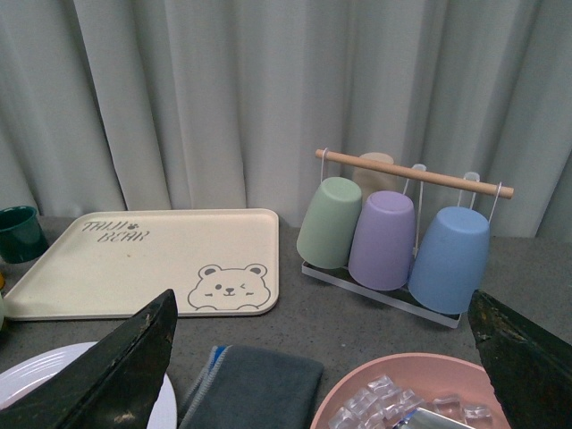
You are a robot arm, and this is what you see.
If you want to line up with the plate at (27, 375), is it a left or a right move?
Should be left.

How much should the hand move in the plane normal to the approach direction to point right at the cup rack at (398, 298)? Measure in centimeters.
In the gripper's frame, pointing the fingers straight at the cup rack at (398, 298) calls for a shift of 14.1 cm right and 26.2 cm down.

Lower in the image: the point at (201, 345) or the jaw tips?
The point at (201, 345) is lower in the image.

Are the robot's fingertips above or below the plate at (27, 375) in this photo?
The robot's fingertips appear above the plate at (27, 375) in the photo.

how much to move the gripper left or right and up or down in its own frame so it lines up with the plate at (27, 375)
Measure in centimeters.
The in-plane displacement from the gripper axis to the plate at (27, 375) amounts to 28.2 cm left and 26.0 cm down.

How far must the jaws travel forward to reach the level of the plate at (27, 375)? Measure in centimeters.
16.2 cm from the fingertips.

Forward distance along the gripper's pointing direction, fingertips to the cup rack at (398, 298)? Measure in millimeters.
284 mm along the approach axis.

